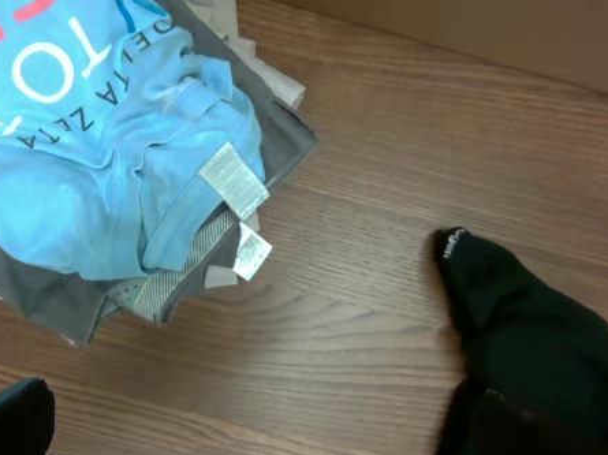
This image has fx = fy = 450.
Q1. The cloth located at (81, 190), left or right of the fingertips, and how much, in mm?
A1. left by 117 mm

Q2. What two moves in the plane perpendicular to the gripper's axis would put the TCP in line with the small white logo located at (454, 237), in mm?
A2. right by 154 mm / down by 81 mm

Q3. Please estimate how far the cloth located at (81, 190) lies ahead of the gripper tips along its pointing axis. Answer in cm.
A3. about 19.6 cm

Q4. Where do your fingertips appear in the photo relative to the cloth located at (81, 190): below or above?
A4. below

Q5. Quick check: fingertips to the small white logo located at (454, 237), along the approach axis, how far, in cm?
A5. about 26.0 cm

